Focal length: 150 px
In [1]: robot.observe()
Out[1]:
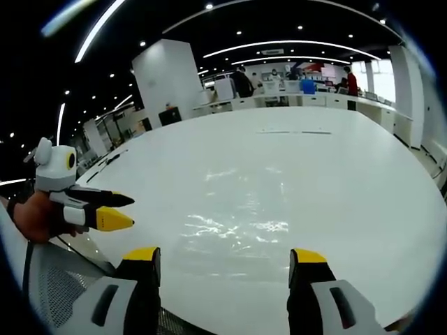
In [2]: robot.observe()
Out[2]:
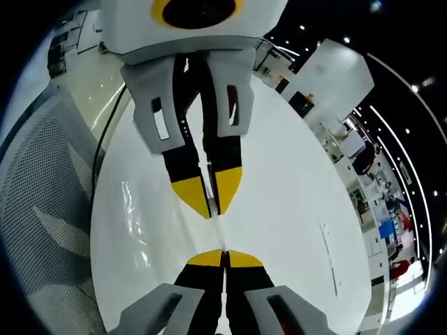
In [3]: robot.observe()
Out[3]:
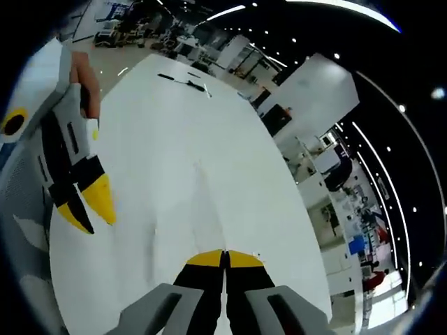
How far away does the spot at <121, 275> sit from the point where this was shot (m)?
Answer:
Approx. 0.192 meters
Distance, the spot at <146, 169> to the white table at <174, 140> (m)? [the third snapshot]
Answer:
Approx. 0.173 meters
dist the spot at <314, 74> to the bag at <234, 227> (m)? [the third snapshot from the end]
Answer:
Approx. 4.941 meters
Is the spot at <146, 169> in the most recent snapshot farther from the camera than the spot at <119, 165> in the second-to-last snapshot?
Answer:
Yes
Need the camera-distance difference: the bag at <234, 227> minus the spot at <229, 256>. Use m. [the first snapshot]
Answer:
Approx. 0.041 meters
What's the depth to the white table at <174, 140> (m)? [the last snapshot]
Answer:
Approx. 0.487 meters
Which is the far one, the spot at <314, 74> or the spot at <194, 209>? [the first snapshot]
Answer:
The spot at <314, 74>
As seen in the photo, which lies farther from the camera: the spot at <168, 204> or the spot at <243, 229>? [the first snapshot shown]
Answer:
The spot at <168, 204>
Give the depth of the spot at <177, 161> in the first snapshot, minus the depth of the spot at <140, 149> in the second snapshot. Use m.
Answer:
0.223 meters
